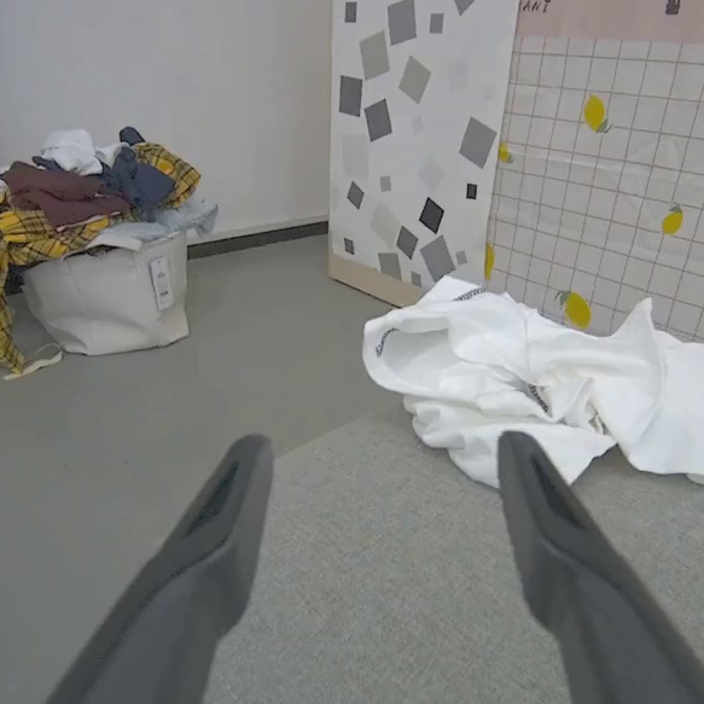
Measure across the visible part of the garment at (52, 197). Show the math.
Actual size ≈ 21.1 cm
Endpoints: (8, 188), (120, 212)
Size in pixels = √((120 − 8)² + (212 − 188)²) = 115 px
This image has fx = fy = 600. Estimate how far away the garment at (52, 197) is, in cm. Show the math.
Distance from the camera = focal length × actual size / size in pixels = 600 × 21.1 / 115 = 110.1 cm
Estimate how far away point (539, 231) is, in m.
1.184
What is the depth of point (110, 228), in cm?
117.4
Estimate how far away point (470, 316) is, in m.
0.429
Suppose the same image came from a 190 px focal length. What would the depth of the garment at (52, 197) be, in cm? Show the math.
Distance from the camera = focal length × actual size / size in pixels = 190 × 21.1 / 115 = 34.9 cm
